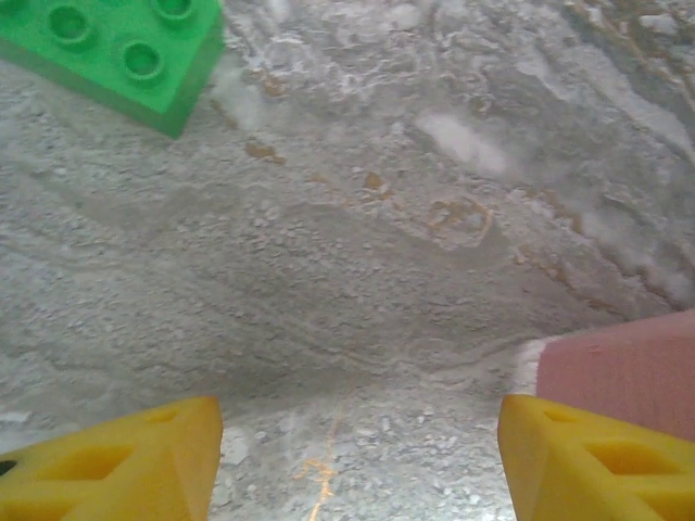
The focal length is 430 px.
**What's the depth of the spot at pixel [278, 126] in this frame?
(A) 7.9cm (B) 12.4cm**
B

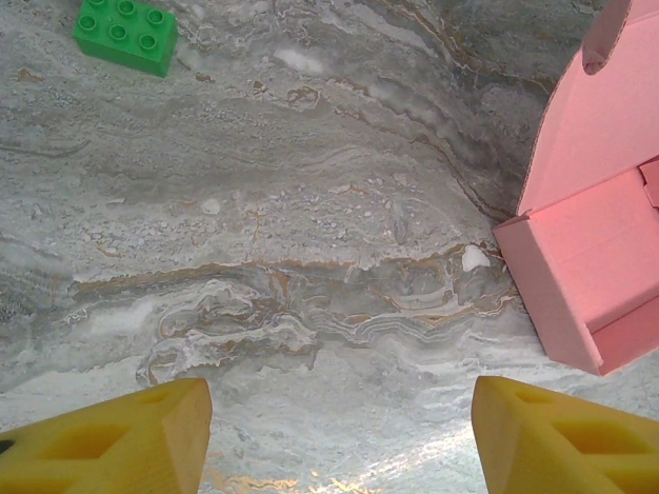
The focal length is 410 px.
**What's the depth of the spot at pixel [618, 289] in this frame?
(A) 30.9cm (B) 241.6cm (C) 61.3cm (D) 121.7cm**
A

